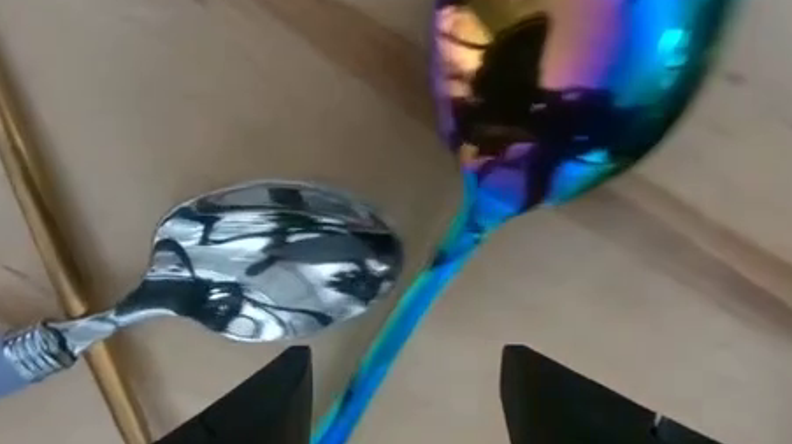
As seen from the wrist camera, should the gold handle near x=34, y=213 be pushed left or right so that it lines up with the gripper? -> right
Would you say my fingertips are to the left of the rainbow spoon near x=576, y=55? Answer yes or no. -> yes
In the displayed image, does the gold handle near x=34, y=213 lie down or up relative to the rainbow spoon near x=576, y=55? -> down
